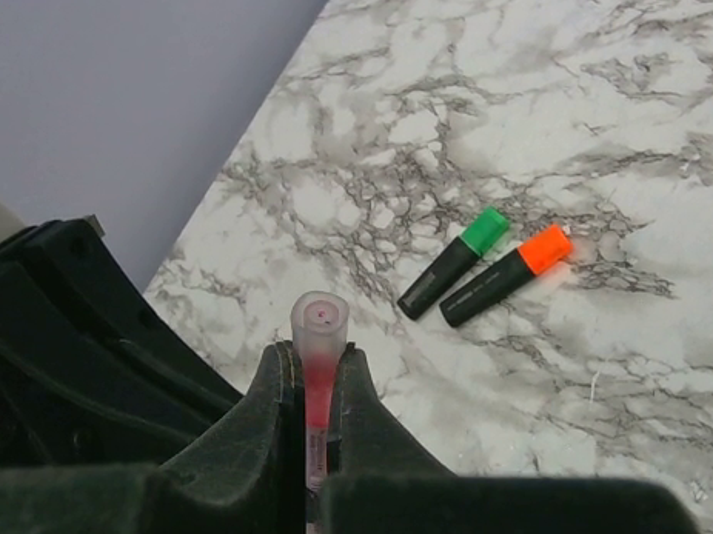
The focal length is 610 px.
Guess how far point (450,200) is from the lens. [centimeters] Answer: Looks like 52.1 centimeters.
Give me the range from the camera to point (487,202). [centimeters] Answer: Close to 49.7 centimeters.
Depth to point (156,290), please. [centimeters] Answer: 72.7 centimeters or so.
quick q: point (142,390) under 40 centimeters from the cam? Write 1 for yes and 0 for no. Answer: 1
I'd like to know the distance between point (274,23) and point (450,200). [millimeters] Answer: 440 millimeters or so.
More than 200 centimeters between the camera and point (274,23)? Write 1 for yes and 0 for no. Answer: 0
